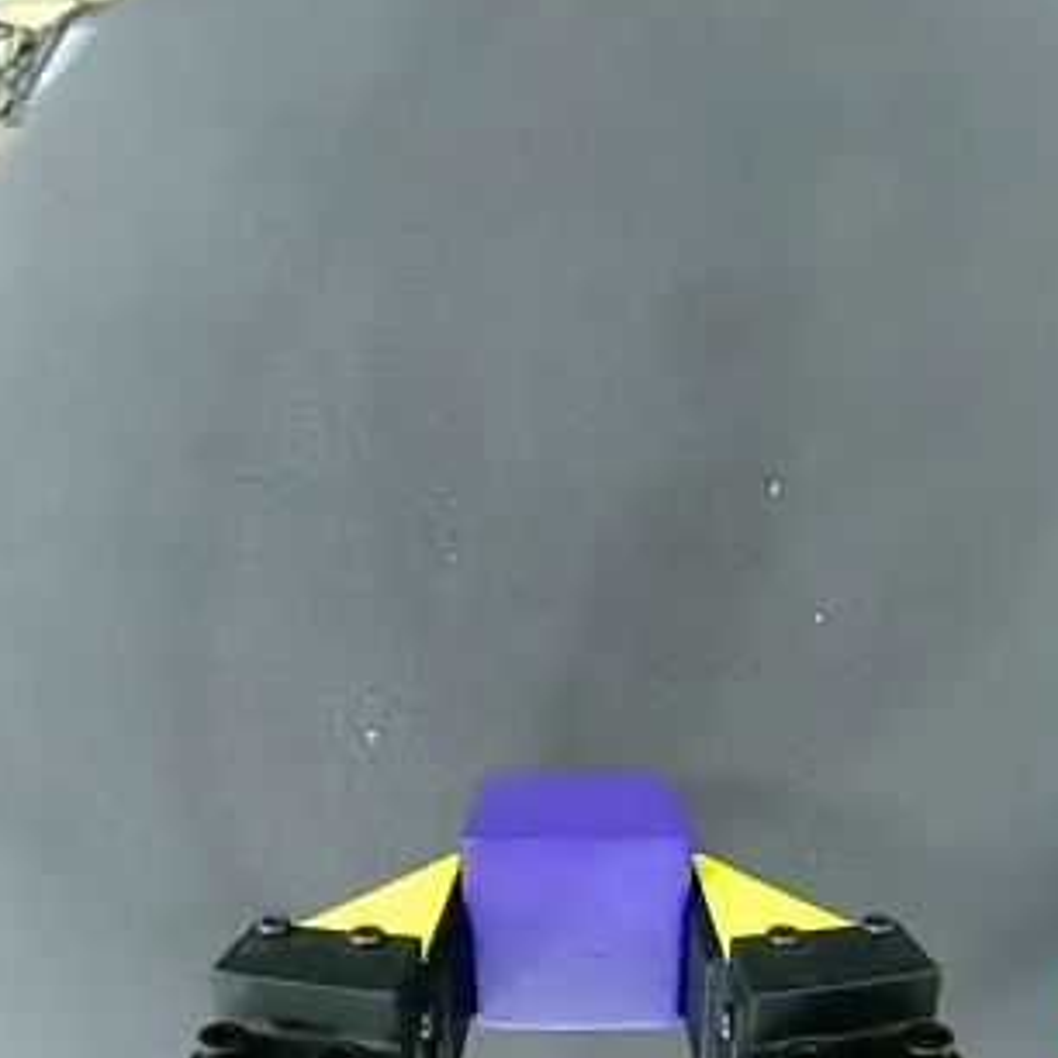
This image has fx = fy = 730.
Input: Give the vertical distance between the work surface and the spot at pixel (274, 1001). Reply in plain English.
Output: It's 0.061 meters up.
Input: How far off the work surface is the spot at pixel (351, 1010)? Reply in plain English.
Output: Its height is 0.062 meters.
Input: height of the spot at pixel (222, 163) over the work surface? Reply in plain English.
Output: Its height is 0.000 meters.
